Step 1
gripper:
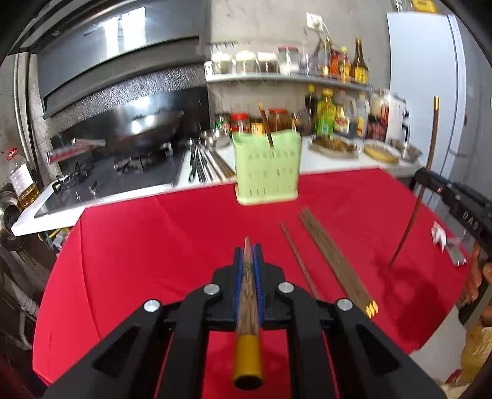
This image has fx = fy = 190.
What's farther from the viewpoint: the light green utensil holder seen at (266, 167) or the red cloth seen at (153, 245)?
the light green utensil holder
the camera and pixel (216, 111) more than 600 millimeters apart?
yes
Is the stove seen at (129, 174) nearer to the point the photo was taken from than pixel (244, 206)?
no
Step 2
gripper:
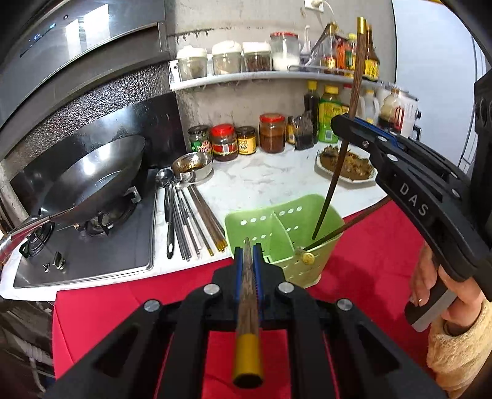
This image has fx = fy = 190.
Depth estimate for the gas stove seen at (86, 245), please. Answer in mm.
362 millimeters
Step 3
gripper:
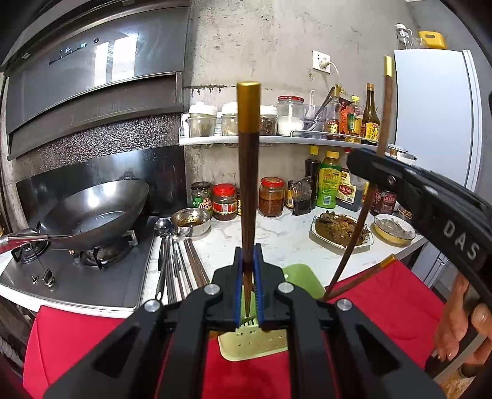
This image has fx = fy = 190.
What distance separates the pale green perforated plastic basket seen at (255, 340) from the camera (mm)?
205 millimeters
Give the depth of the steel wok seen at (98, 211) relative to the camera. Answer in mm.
491 millimeters
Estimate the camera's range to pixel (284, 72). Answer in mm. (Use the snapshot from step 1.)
614 millimeters
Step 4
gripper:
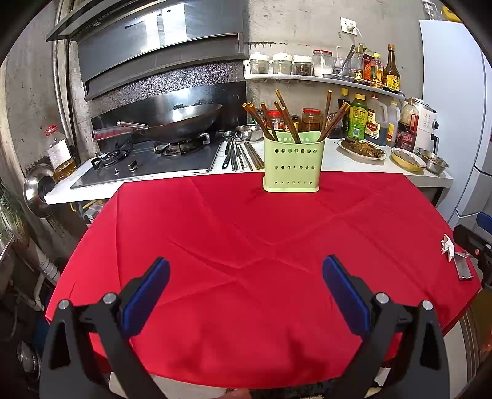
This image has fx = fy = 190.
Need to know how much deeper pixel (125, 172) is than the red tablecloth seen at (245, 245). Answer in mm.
279 millimeters
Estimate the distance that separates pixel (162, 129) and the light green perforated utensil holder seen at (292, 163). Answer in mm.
418 millimeters
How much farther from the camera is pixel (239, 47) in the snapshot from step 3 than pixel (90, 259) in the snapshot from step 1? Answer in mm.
193 millimeters
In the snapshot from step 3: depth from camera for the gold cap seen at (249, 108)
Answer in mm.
50 millimeters
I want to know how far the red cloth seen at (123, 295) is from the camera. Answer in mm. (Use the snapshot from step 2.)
281 millimeters
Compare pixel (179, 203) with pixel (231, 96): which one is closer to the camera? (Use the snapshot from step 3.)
pixel (231, 96)
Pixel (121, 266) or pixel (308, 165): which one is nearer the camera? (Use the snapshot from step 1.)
pixel (121, 266)
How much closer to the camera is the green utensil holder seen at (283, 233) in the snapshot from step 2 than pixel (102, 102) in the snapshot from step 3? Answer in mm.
165 millimeters
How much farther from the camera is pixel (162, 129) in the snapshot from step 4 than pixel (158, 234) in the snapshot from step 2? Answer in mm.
130 millimeters
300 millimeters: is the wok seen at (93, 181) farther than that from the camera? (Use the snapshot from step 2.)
yes
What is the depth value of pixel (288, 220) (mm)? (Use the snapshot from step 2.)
278 millimeters
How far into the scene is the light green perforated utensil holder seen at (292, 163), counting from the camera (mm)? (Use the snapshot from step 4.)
409 millimeters
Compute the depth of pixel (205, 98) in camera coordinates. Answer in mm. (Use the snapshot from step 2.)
531 millimeters
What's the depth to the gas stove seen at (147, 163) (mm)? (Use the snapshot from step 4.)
651 millimeters
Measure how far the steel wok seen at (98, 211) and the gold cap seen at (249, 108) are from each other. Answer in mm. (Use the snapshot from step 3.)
659 millimeters
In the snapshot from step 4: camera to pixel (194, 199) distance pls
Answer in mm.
451 millimeters
